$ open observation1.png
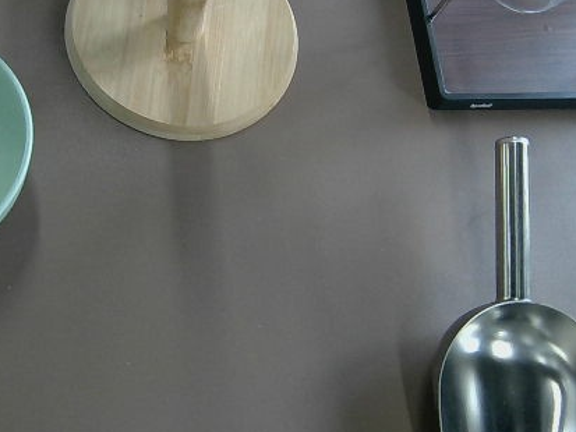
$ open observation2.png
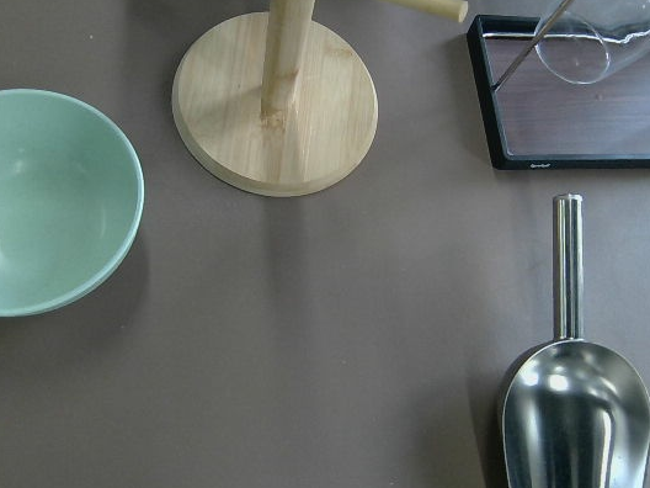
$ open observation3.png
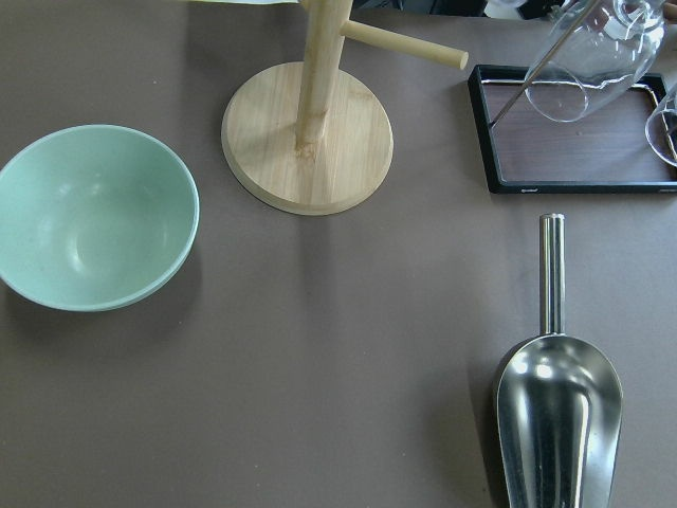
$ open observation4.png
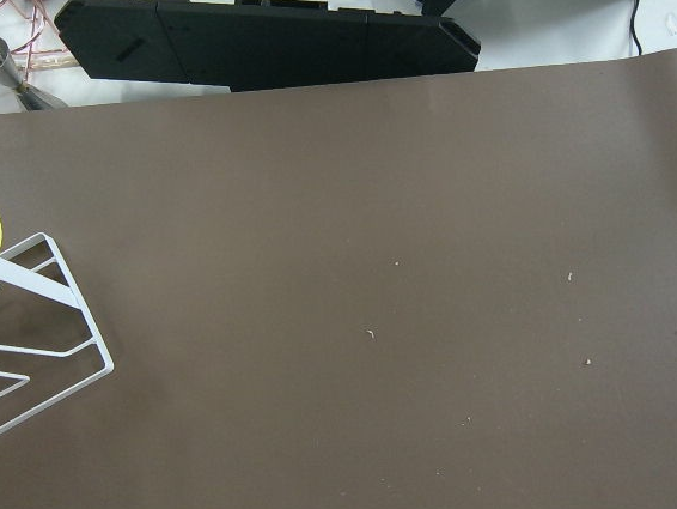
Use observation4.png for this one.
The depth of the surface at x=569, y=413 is 44.3 centimetres.
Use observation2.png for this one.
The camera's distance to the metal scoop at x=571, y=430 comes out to 35.3 centimetres.
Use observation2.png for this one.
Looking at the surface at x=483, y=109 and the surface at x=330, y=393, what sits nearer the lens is the surface at x=330, y=393.
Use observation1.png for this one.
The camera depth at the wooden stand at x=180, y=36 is 39.0 centimetres.
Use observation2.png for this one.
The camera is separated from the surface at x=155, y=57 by 41.5 centimetres.
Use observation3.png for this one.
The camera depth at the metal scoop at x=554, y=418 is 35.8 centimetres.
